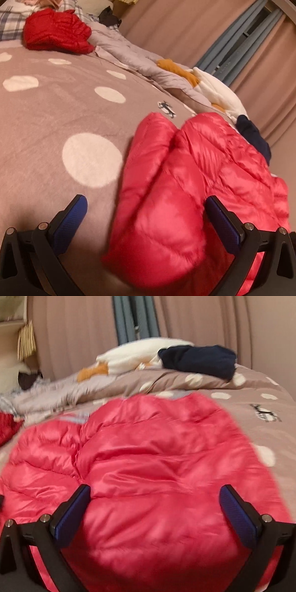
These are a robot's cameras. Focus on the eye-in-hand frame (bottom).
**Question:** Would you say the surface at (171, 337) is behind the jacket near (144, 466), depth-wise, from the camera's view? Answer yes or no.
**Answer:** Yes.

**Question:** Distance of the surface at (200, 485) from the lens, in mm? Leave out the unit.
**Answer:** 120

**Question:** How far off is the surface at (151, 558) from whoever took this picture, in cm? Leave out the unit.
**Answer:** 7.7

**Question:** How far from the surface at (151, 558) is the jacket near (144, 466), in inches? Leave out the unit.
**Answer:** 2.9

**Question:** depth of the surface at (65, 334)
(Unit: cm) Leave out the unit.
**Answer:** 111.9

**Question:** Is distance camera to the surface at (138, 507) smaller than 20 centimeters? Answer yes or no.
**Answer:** Yes.

